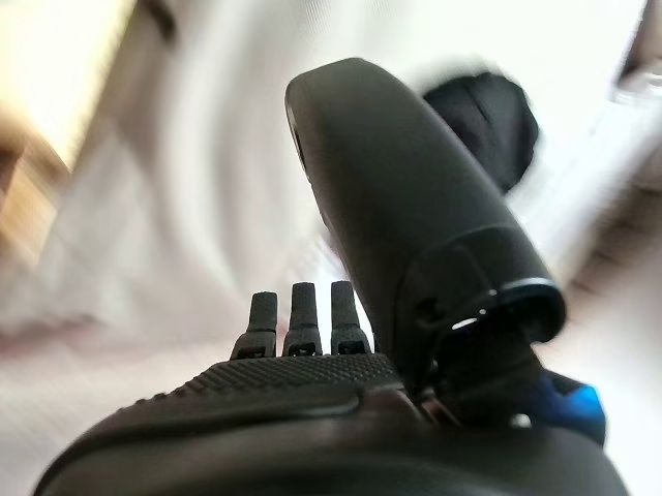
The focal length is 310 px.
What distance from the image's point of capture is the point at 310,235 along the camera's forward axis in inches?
15.06

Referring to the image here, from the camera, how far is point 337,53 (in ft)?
0.976

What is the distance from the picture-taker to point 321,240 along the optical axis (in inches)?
15.42

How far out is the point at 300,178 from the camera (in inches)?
13.39

